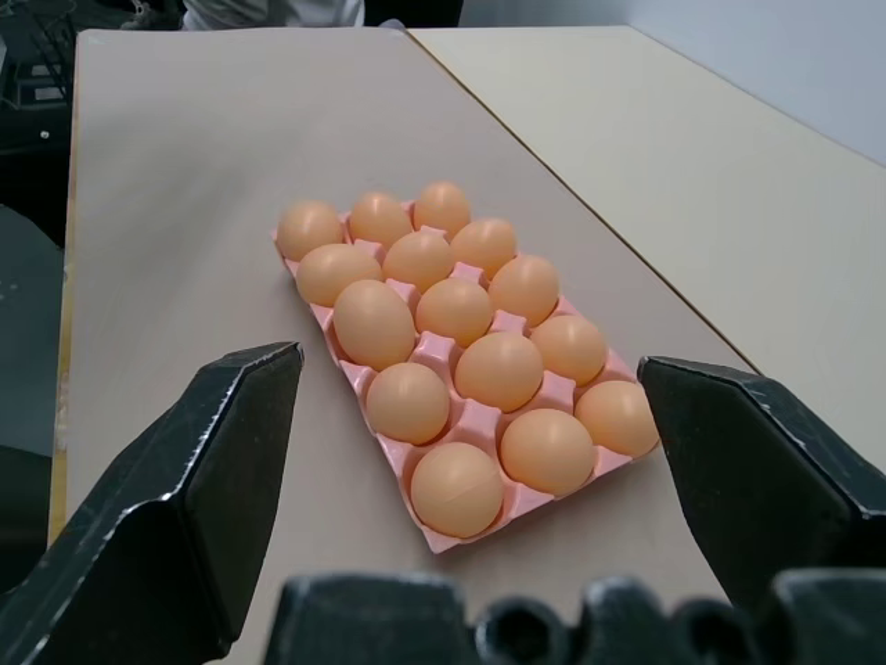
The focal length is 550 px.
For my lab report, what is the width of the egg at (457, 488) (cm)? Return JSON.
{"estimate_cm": 3.8}

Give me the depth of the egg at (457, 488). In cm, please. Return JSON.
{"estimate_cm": 21.5}

